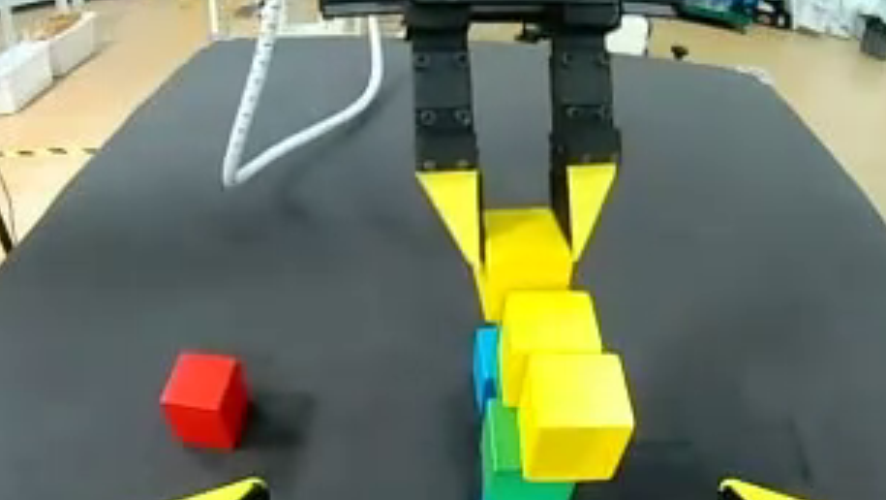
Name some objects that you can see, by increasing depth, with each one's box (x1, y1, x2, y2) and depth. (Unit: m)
1. red cube: [160, 352, 250, 451], 0.233 m
2. blue cube: [474, 326, 500, 419], 0.276 m
3. white storage box: [49, 12, 102, 78], 2.462 m

